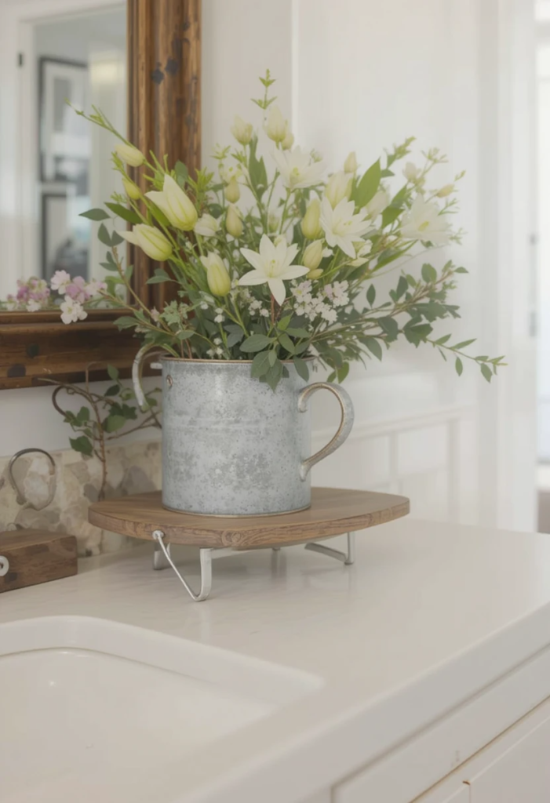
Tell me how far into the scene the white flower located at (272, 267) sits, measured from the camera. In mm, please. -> 1417
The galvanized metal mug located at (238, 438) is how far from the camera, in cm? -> 147.8
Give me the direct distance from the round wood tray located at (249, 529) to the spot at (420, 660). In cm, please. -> 23.8
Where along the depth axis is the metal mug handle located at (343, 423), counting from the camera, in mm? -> 1502
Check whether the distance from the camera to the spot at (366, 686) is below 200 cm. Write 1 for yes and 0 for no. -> 1
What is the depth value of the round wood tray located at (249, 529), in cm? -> 142.2
